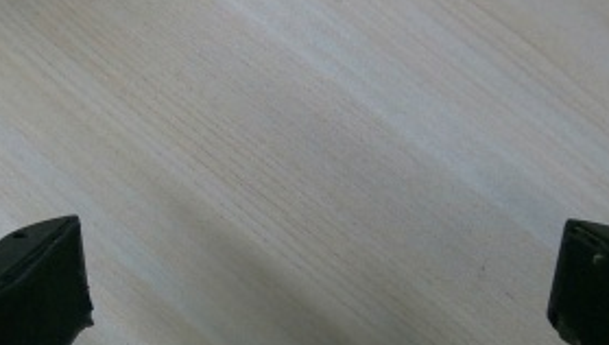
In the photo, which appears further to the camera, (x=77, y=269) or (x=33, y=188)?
(x=33, y=188)

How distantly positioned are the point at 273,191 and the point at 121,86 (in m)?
0.06

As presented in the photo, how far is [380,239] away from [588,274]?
0.06 metres

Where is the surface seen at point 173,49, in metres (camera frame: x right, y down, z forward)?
(-0.041, -0.038, 0.148)

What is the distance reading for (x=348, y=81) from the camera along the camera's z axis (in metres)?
0.15

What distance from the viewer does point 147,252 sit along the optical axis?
0.437 ft

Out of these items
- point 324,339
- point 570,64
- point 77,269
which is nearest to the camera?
point 77,269

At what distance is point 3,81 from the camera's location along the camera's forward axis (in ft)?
0.47

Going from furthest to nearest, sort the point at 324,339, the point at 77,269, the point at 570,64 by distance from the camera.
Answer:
the point at 570,64
the point at 324,339
the point at 77,269

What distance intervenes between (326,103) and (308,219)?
3.6 centimetres

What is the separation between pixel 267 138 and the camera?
0.14 m

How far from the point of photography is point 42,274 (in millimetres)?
70

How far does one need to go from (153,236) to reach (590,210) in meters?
0.12

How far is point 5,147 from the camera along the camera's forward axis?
13.9 centimetres

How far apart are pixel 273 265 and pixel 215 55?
67 millimetres

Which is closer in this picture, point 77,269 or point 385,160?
point 77,269

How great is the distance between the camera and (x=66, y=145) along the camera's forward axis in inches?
5.51

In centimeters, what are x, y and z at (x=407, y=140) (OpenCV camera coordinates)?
(3.0, -0.9, 14.3)

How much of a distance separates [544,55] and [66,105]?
5.78 inches

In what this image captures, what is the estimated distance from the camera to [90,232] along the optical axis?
0.13 metres

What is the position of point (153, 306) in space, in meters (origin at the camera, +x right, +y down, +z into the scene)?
(-0.043, 0.038, 0.130)

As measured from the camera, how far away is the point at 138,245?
0.13 meters

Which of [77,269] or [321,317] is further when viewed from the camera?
[321,317]
